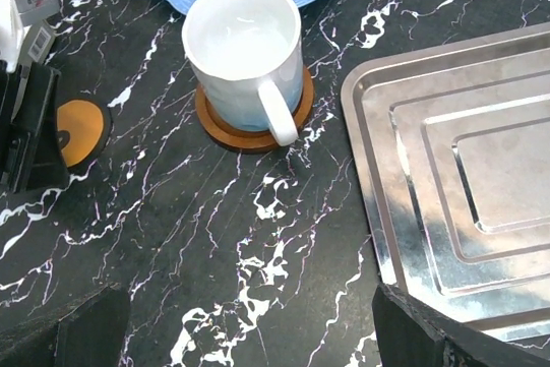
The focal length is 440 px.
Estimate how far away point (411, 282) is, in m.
0.352
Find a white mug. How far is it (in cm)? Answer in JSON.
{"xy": [242, 27], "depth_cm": 33.2}
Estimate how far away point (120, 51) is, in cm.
44.9
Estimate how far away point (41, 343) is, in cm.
9.4
